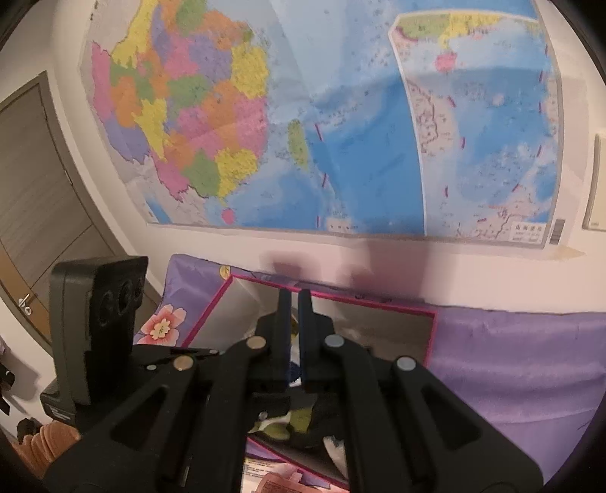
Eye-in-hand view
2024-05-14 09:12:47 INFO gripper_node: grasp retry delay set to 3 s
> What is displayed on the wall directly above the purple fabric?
A colourful map
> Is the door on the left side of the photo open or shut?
The door appears to be shut.
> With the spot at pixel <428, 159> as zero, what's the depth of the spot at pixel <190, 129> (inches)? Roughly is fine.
5 inches farther.
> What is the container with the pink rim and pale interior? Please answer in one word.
Box
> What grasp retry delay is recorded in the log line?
The recorded grasp retry delay is 3 s.
